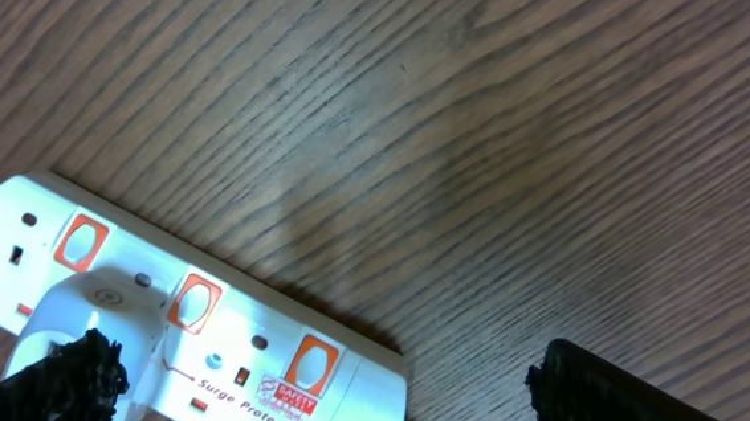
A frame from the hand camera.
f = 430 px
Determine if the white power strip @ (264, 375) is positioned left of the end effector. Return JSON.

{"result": true}

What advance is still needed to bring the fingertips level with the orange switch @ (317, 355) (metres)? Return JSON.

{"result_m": 0.061}

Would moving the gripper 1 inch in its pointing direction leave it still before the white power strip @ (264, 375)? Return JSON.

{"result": true}

